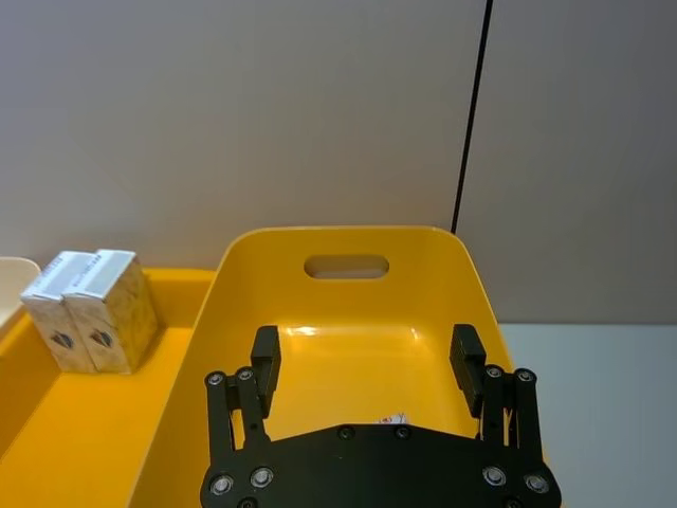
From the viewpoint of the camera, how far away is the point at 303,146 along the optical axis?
32.8 cm

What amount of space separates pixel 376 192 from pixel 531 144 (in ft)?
0.411

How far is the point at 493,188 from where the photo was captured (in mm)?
342

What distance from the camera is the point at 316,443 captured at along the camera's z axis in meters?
0.120

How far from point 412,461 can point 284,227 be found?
0.926 ft

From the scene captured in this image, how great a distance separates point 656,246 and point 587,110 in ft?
0.515

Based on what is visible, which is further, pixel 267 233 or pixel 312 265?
pixel 312 265

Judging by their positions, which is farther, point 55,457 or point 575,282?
point 575,282

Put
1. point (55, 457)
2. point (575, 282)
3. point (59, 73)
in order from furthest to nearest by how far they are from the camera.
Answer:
1. point (575, 282)
2. point (55, 457)
3. point (59, 73)

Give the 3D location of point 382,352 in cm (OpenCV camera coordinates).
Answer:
(4.1, 9.7, 40.8)

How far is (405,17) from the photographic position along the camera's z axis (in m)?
0.269

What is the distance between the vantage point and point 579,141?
0.313 m

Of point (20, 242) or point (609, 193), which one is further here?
point (20, 242)

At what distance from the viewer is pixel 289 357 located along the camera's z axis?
40.6cm

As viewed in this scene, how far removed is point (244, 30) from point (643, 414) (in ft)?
1.447

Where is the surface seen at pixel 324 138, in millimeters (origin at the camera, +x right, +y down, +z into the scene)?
(-12, -90, 322)

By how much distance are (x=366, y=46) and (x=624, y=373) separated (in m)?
0.369

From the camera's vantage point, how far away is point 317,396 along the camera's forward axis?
1.230ft

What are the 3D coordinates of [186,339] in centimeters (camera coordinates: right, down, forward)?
(-15.6, 8.7, 42.1)

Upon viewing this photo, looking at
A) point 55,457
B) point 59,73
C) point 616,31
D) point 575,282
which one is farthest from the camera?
point 575,282

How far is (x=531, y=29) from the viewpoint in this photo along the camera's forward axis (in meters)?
0.269

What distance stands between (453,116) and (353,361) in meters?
0.237

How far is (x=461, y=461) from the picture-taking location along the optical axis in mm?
112
